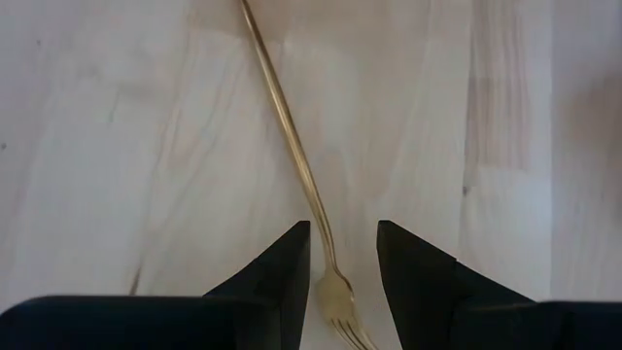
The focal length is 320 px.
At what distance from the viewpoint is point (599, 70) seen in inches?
6.74

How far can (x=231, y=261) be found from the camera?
134mm

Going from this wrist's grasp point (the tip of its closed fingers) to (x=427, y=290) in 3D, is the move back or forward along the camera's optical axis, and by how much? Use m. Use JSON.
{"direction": "back", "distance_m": 0.041}

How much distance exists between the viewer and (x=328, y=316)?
0.435 ft

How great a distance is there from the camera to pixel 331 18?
156 mm

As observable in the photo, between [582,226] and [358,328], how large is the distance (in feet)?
0.411

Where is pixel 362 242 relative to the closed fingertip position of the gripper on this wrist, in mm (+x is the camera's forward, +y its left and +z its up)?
(32, -12, -10)

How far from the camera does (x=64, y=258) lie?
126mm

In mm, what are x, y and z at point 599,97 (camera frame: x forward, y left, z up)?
(169, -155, 44)

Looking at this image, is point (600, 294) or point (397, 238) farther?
point (600, 294)

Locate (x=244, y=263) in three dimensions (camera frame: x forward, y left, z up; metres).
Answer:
(0.135, 0.030, -0.037)

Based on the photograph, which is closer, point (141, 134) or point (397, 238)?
point (397, 238)

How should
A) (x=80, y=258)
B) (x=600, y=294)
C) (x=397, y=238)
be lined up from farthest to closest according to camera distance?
(x=600, y=294) > (x=80, y=258) > (x=397, y=238)

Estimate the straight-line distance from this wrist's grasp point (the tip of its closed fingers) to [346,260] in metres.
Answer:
0.035

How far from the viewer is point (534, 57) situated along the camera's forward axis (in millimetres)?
167

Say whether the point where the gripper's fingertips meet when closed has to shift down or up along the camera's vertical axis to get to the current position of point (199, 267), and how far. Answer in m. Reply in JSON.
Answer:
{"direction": "down", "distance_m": 0.019}

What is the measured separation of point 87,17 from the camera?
0.141 m

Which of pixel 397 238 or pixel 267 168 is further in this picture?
pixel 267 168

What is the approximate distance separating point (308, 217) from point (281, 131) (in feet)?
0.134

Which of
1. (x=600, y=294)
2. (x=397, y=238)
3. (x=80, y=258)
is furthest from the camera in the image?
(x=600, y=294)

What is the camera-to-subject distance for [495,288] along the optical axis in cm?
6.2

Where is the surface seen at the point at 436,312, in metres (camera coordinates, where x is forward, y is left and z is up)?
(0.065, -0.025, -0.028)

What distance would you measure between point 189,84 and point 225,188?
5.1 cm

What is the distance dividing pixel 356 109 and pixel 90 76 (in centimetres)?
12.0

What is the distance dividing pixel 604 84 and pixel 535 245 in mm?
100

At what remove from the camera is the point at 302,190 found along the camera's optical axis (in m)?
0.142
